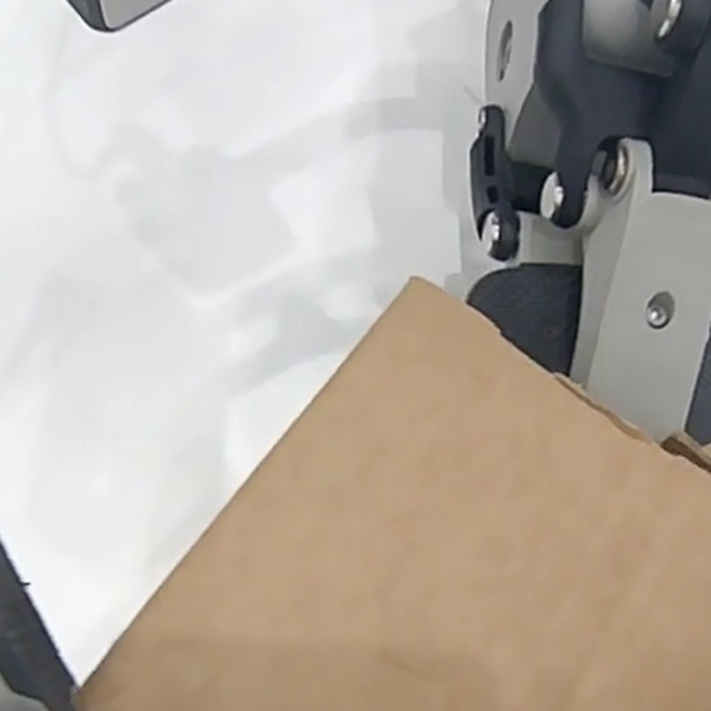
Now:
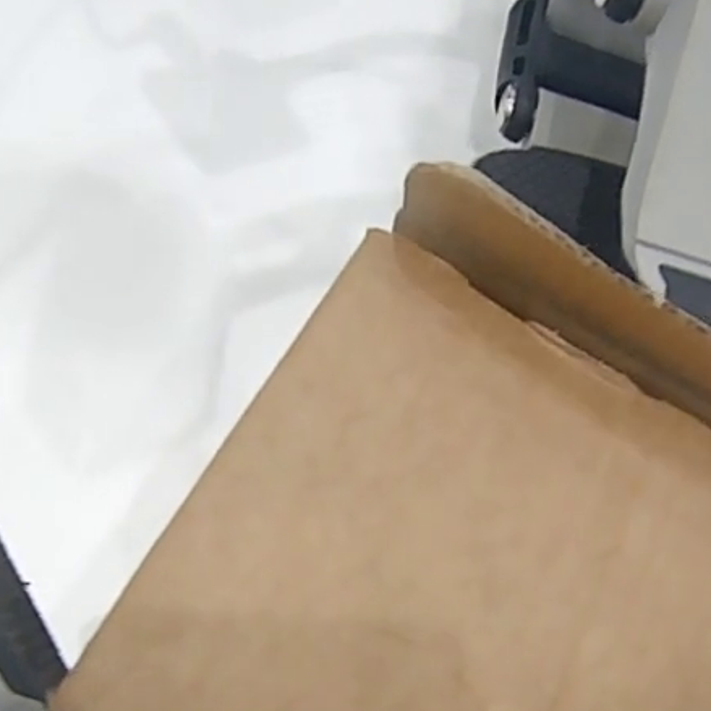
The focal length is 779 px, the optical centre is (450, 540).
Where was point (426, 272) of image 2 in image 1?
moved
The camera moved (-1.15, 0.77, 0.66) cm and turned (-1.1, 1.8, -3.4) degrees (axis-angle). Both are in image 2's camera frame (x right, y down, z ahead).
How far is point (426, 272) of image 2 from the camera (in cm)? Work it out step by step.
Match in image 1: it moved, so can't triangulate
Depth by eye ≈ 11.3 cm
